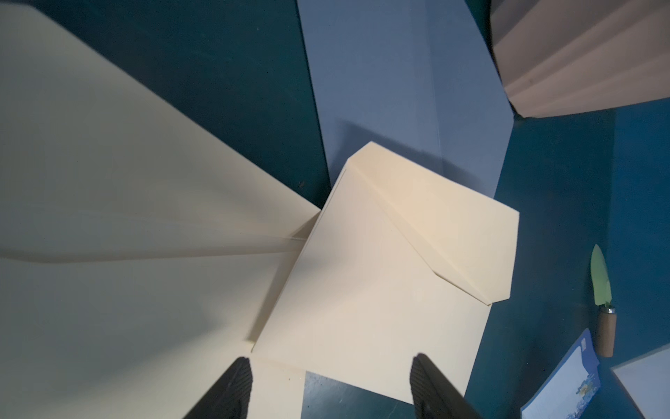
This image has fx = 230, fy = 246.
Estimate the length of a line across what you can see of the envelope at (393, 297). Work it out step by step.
Real size ≈ 13.9 cm
Edge pixels: (352, 384), (449, 180)
Size in pixels = √((449 - 352)² + (384 - 180)²) = 226 px
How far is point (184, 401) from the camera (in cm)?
10.6
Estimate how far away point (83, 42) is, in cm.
8.7
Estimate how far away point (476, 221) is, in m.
0.166
